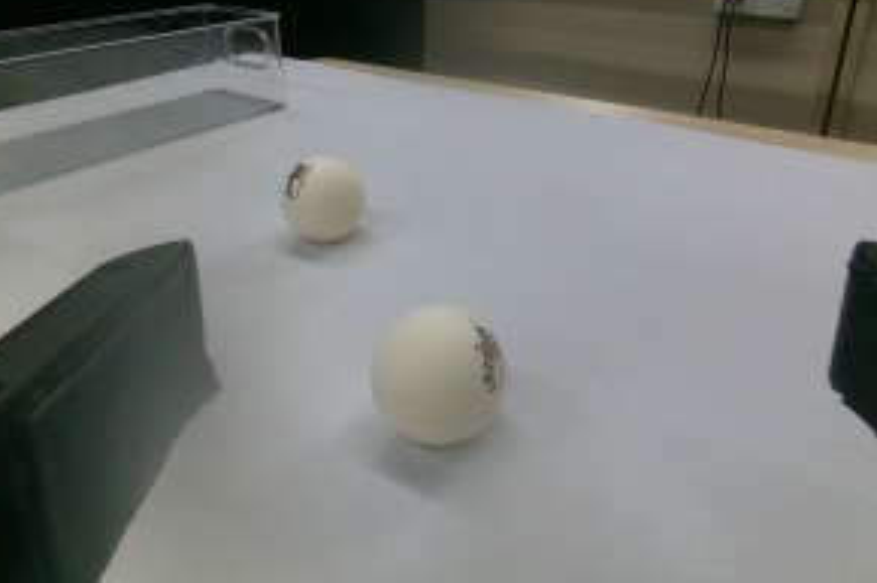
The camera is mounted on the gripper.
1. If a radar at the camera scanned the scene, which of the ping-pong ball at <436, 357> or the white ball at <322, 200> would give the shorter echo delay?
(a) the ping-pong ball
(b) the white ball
(a) the ping-pong ball
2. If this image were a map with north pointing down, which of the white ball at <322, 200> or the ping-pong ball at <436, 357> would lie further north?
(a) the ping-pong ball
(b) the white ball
(a) the ping-pong ball
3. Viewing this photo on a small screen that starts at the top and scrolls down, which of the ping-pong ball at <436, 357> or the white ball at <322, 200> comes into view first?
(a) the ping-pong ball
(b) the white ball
(b) the white ball
